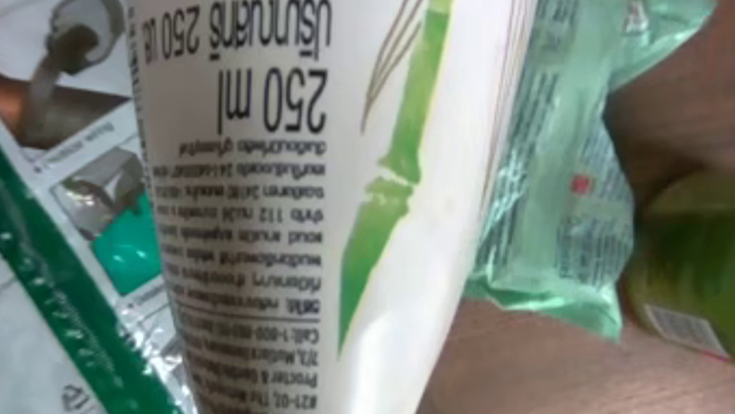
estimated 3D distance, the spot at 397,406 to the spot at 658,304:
203 mm
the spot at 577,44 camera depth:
218 mm
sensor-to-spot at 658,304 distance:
248 mm
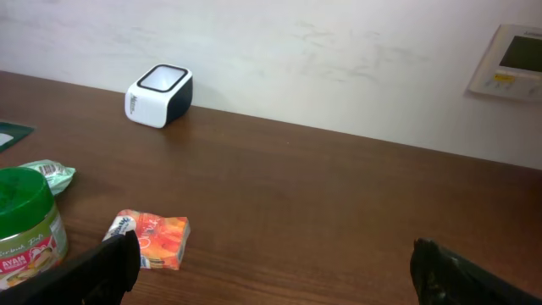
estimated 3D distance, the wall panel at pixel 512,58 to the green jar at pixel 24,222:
747 mm
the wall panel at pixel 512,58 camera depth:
510 mm
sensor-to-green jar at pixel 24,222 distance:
209 mm
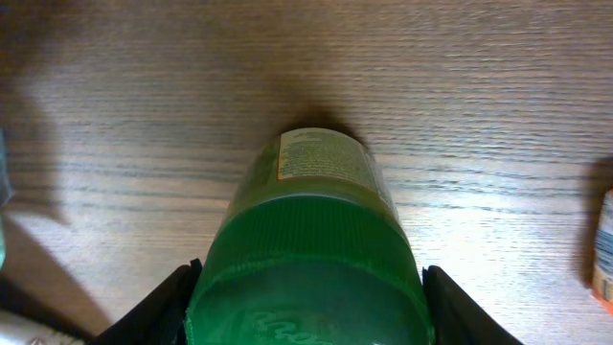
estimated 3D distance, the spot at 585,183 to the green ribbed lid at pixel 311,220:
152 mm
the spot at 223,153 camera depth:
149 mm
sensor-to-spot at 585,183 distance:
148 mm
